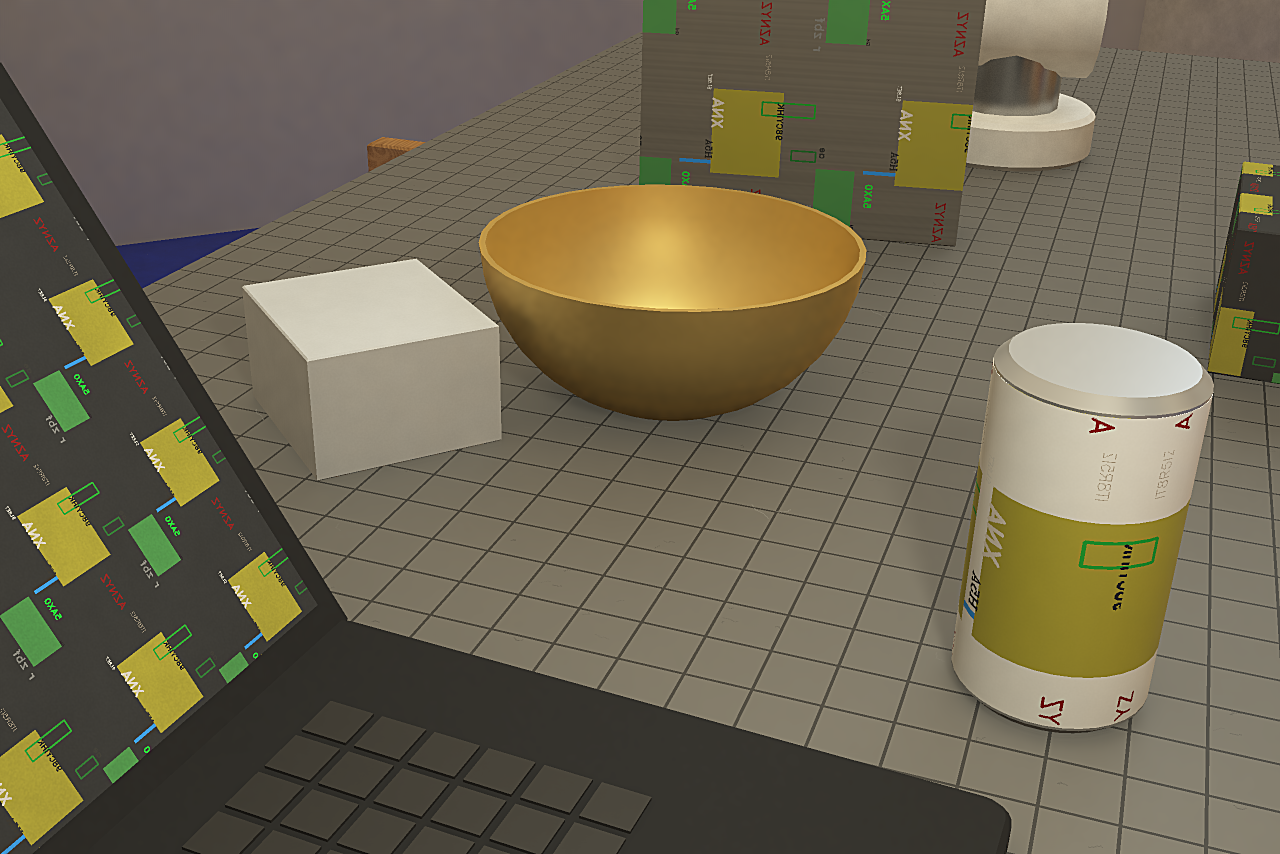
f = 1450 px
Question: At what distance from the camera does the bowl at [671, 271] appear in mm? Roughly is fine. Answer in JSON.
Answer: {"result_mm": 768}

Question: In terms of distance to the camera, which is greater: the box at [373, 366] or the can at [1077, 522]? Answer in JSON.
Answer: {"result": "box"}

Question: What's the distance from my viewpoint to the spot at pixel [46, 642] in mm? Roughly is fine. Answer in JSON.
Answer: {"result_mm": 411}

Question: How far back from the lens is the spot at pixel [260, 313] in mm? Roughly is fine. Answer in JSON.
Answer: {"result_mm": 648}

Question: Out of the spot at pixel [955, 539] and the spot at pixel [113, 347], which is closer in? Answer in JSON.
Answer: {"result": "spot at pixel [113, 347]"}

